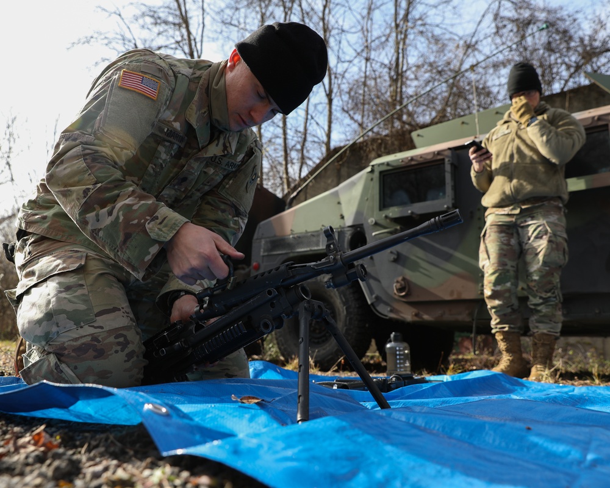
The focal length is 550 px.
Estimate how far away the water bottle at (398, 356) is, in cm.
414.5
